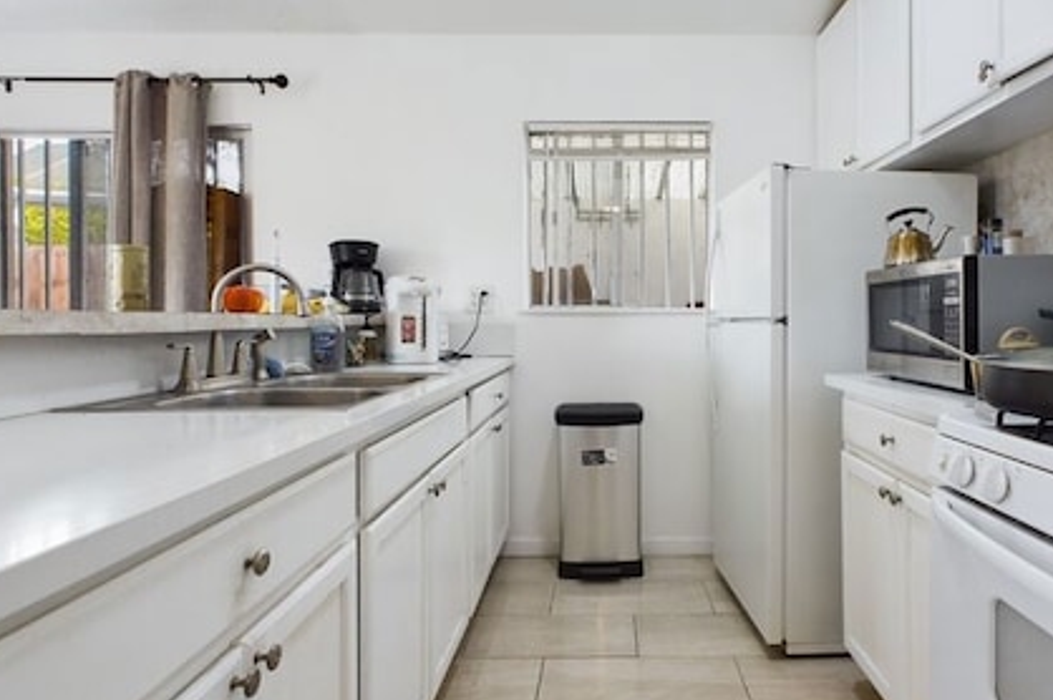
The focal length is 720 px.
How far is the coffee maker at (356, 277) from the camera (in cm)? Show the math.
Opposite edges: (356, 239), (356, 313)
Physical size ≈ 33.2 cm
Size in pixels = 313 − 239 = 74 px
Depth = focal length × physical size / size in pixels = 720 × 33.2 / 74 = 323.0 cm
